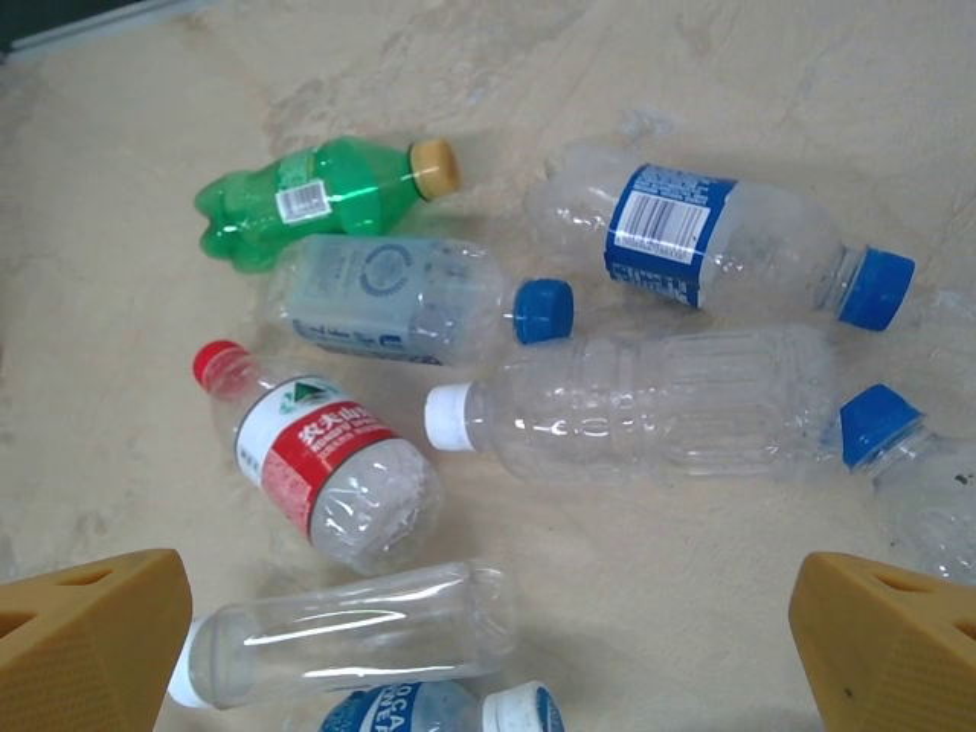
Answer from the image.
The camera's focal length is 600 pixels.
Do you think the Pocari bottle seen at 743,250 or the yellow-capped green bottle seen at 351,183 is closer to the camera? the Pocari bottle
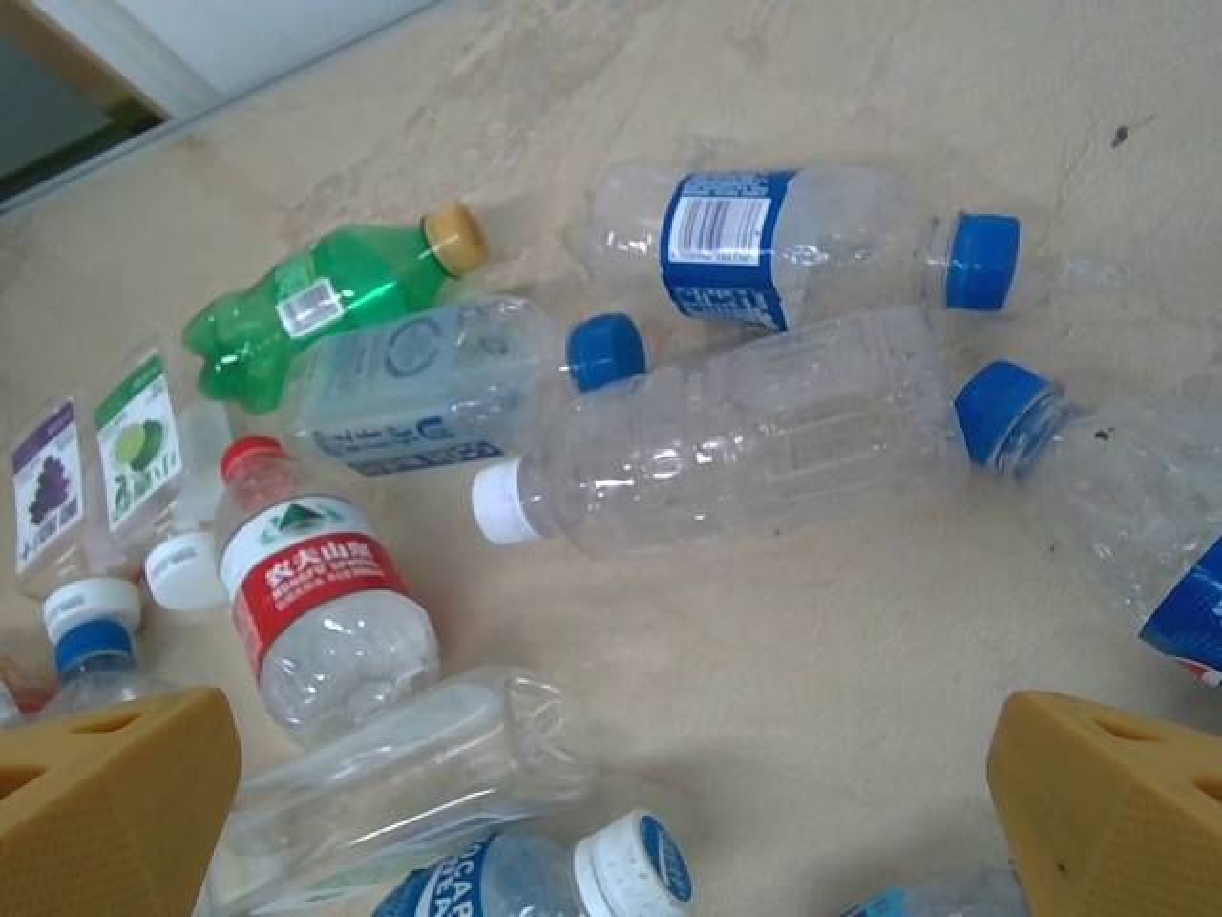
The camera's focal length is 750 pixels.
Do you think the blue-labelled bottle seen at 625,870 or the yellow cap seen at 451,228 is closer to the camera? the blue-labelled bottle
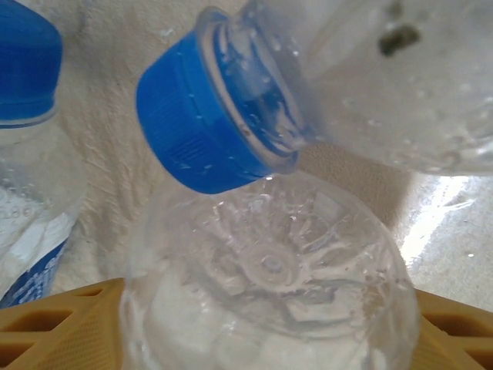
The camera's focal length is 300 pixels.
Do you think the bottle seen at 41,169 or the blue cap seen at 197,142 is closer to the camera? the blue cap
